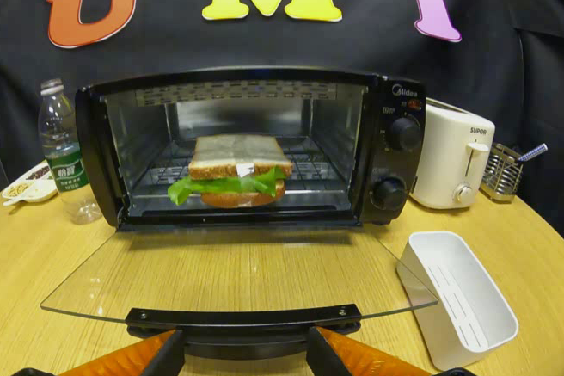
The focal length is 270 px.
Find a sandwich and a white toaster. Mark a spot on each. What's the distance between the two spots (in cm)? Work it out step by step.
Sandwich: at (242, 168), depth: about 24.6 cm
White toaster: at (459, 131), depth: about 24.2 cm
Difference in the image plane: about 26.3 cm
Depth difference = 24.6 - 24.2 = 0.4 cm
Distance = sqrt(difference in the image plane^2 + depth difference^2) = sqrt(26.3^2 + 0.4^2) = 26.3 cm
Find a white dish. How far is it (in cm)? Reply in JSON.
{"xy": [43, 191], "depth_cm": 38.8}
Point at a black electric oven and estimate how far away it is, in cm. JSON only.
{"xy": [341, 118], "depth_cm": 26.6}
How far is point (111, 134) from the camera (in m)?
0.23
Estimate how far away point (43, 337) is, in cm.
16.6
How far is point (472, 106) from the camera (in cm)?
52.9
